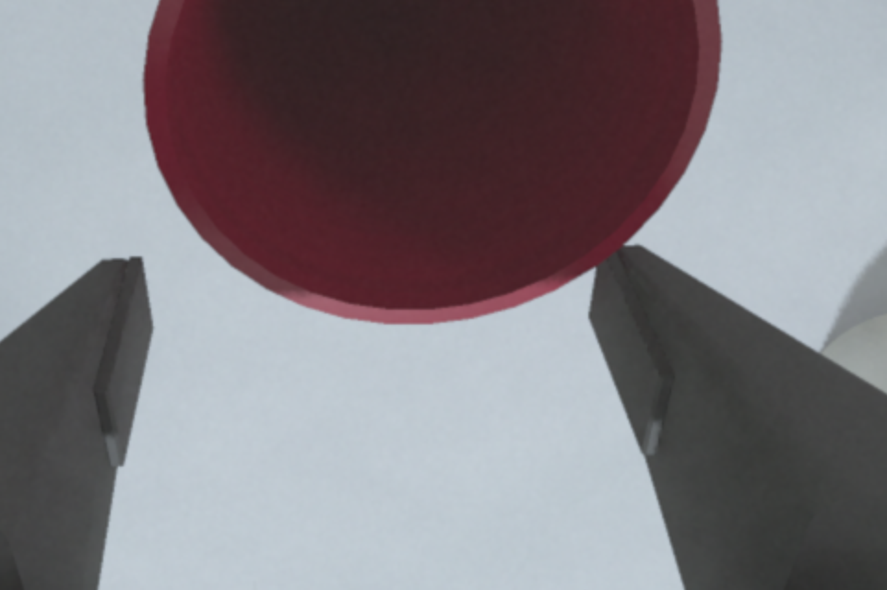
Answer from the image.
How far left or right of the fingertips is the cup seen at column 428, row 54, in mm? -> I'd say 16 millimetres to the right.
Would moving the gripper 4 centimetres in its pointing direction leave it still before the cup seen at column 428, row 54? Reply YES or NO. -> YES
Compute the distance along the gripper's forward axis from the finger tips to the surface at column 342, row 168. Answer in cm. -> The surface at column 342, row 168: 2.4 centimetres.
